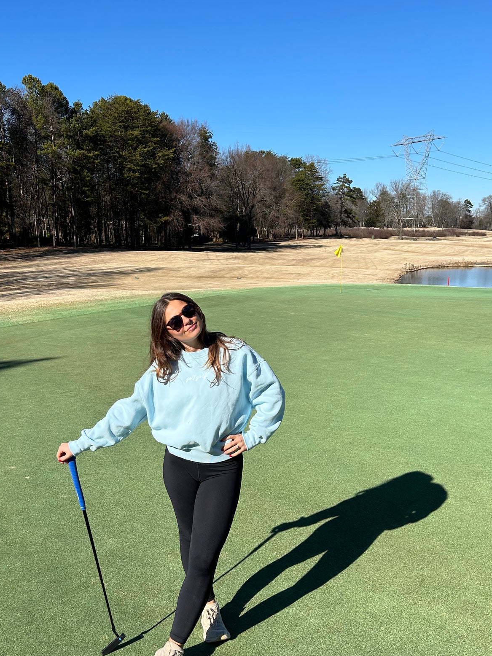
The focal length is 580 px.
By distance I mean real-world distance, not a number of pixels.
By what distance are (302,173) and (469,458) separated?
79.4m

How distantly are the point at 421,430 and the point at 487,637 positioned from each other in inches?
126

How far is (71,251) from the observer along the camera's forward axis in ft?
157

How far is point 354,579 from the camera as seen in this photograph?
3.43m

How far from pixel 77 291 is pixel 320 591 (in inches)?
839

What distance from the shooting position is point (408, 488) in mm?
4653

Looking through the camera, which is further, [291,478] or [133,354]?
[133,354]

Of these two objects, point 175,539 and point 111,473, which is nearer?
point 175,539

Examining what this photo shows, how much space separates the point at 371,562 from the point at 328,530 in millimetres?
485

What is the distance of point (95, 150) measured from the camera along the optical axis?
4838 cm

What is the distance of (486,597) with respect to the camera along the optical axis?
322 centimetres

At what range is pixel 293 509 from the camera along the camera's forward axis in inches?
173

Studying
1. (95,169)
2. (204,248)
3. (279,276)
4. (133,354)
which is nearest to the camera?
(133,354)

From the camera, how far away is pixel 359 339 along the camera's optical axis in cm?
1084

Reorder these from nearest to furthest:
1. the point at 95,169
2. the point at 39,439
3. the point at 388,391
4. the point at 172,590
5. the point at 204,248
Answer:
the point at 172,590, the point at 39,439, the point at 388,391, the point at 95,169, the point at 204,248

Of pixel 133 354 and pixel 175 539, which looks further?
pixel 133 354

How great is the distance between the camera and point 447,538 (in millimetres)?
3873

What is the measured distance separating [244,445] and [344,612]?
4.06 feet

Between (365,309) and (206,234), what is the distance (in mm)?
42522

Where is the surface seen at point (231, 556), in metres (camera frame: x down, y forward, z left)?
(1.52, 3.79, 0.09)

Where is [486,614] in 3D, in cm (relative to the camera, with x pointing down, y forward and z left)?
(155, 308, -130)

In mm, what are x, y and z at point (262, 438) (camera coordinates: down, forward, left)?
(524, 2738, -76)

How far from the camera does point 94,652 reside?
2.83m
